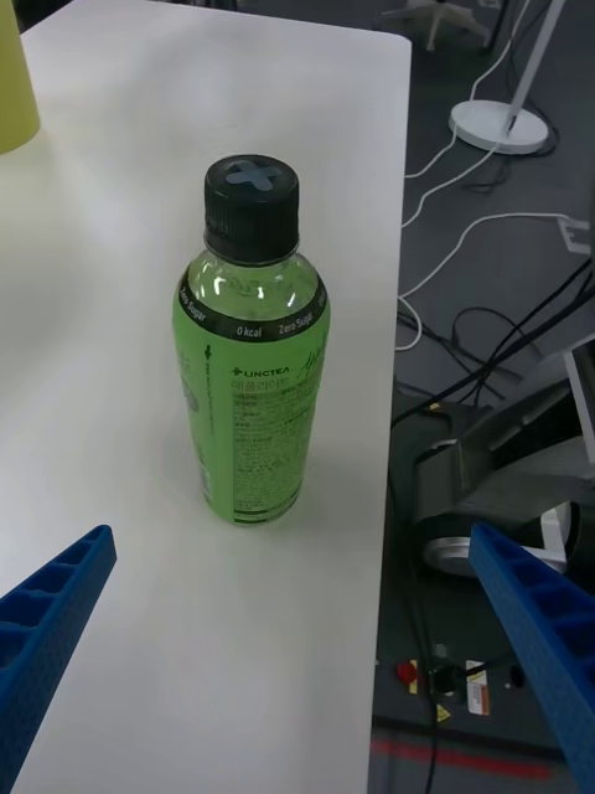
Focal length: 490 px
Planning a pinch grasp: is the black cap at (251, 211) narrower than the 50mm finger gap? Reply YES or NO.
YES
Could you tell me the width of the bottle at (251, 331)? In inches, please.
2.3in
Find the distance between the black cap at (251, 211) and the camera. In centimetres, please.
14.6cm
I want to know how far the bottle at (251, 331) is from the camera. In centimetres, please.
17.0cm
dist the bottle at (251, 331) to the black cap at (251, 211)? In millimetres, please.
41mm
